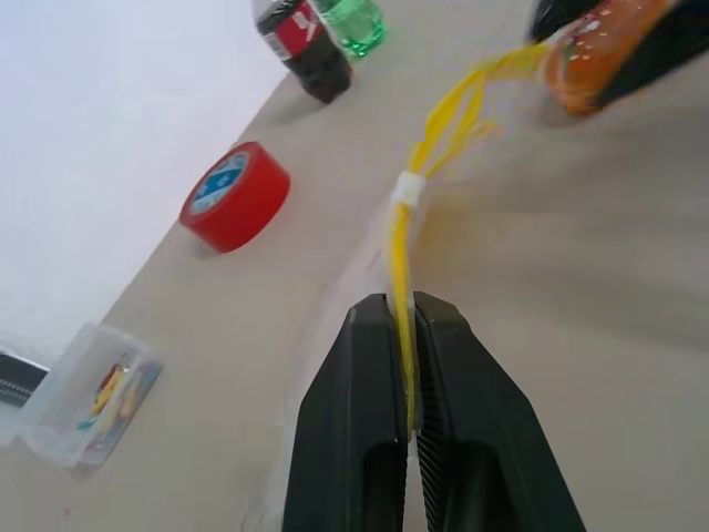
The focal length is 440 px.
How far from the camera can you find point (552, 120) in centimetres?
25.7

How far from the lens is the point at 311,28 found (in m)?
0.463

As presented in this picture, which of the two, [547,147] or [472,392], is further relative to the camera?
[547,147]

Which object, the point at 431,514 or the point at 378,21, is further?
the point at 378,21

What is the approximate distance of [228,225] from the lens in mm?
411

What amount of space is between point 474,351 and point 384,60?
19.11 inches

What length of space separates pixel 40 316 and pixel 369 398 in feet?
2.430

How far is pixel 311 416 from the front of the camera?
0.065 metres

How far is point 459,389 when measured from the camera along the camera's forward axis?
6.5 centimetres

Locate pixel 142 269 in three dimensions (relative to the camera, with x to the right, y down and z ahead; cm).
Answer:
(-27.8, 0.2, 56.6)

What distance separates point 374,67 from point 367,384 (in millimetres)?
492

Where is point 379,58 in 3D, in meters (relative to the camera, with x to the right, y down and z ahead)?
(0.027, -0.243, 0.501)

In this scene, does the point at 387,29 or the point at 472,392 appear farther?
the point at 387,29

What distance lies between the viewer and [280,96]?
2.127 feet

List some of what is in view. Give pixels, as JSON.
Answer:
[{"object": "orange snack", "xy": [603, 43]}]

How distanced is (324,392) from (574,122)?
24.2 centimetres

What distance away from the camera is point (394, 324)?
0.081 metres

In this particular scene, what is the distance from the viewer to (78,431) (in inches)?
14.37
